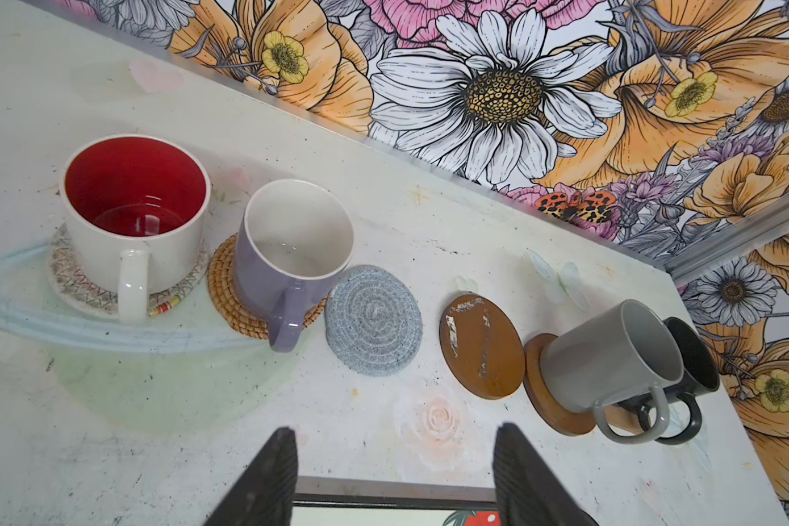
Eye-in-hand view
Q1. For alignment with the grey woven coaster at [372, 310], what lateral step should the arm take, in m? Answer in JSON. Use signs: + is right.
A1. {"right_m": -0.02}

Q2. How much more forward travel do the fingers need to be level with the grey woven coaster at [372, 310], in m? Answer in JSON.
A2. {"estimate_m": 0.25}

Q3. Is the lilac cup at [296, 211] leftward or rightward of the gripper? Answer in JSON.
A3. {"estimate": "left"}

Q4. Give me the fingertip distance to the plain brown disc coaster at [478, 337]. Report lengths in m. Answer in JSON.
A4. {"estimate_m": 0.35}

